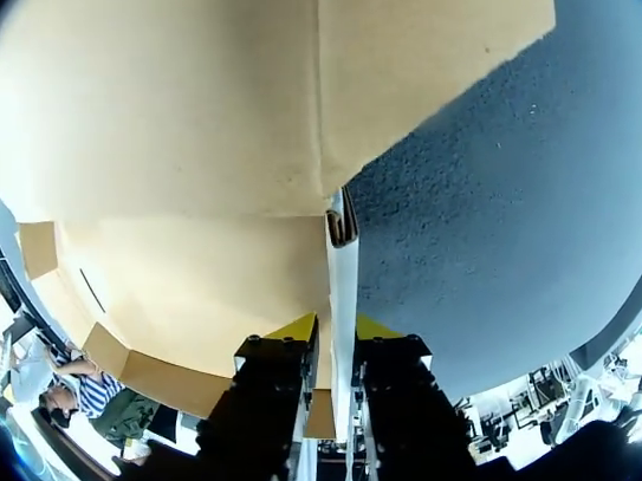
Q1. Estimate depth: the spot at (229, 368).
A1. It's about 143 mm away.

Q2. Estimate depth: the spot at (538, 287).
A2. It's about 110 mm away.

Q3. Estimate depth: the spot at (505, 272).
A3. It's about 102 mm away.

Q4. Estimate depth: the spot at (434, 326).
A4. It's about 127 mm away.

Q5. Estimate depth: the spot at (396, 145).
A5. It's about 74 mm away.

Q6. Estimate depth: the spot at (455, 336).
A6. It's about 134 mm away.

